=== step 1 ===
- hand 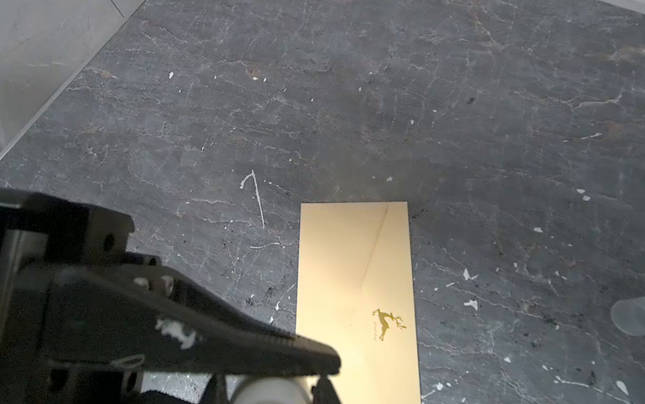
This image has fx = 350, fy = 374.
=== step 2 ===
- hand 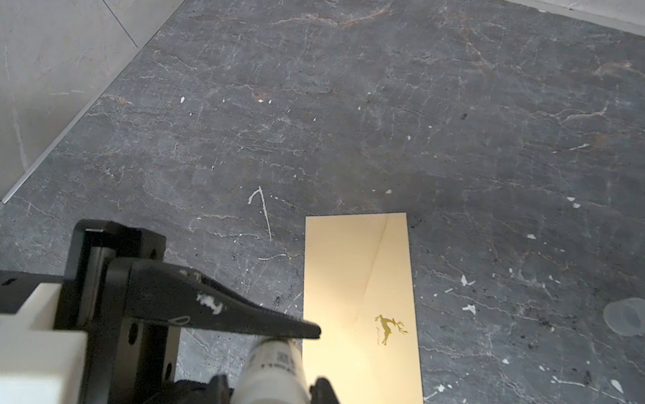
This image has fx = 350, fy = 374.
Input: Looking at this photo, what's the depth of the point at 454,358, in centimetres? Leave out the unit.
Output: 34.2
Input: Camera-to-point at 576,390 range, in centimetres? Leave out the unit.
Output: 32.4
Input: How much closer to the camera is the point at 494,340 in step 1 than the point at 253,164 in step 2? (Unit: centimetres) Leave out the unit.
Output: 12.1
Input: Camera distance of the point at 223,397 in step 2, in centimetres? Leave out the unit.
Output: 8.3
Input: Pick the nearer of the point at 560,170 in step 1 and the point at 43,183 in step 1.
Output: point at 560,170 in step 1
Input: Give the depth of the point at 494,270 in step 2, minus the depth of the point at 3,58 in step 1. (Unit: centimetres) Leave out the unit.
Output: -10.2
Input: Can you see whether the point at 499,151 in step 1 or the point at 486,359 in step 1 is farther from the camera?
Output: point at 499,151 in step 1
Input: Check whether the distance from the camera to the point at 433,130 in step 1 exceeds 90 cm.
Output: Nope
